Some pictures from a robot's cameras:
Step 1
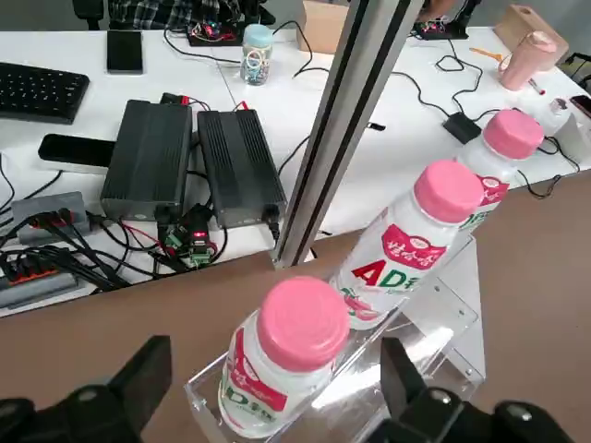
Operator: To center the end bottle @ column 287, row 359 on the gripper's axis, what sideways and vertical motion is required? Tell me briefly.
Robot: 0.004 m to the right and 0.004 m down.
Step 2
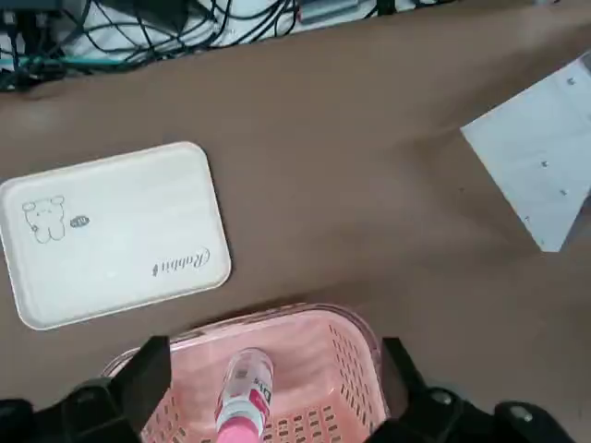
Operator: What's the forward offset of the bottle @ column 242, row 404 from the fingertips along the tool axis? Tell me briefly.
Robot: Roughly 0.188 m.
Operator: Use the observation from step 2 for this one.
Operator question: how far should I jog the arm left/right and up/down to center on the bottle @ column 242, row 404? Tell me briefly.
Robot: Roughly 0.051 m to the left and 0.156 m down.
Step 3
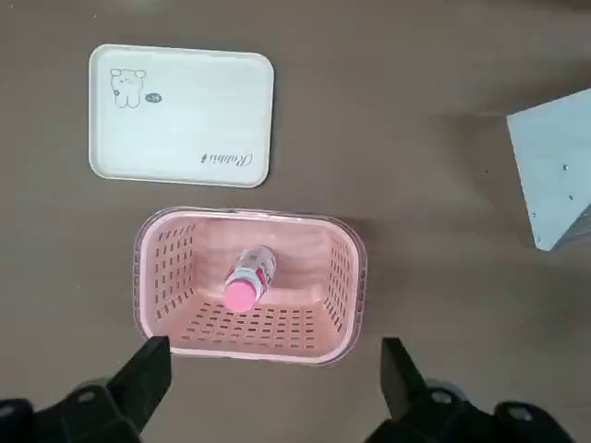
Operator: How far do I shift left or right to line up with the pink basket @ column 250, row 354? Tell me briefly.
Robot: Estimate: 0.059 m to the left.
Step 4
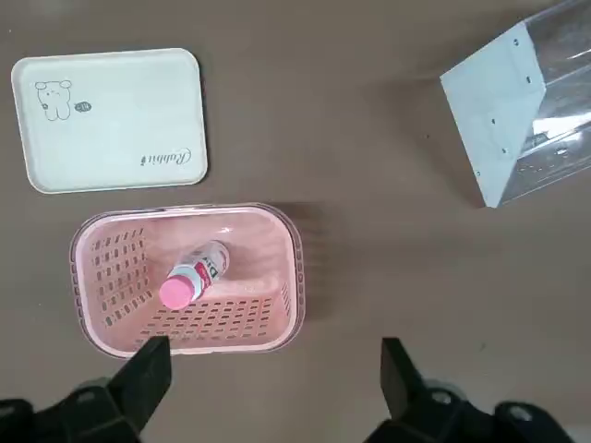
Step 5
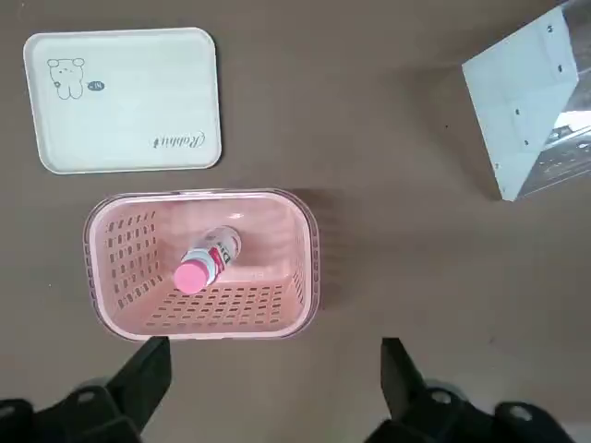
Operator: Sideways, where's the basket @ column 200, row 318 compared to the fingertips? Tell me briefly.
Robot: Just about 0.139 m to the left.
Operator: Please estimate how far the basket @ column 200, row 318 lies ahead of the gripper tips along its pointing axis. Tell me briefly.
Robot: Looks like 0.352 m.
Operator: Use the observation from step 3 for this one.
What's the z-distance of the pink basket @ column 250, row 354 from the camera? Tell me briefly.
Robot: 0.481 m.
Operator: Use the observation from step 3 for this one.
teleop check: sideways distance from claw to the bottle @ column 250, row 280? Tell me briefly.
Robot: About 0.055 m to the left.
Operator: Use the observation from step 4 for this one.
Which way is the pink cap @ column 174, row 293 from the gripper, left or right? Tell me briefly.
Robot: I'm going with left.
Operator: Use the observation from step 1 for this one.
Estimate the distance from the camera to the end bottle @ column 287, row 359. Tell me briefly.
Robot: 0.149 m.
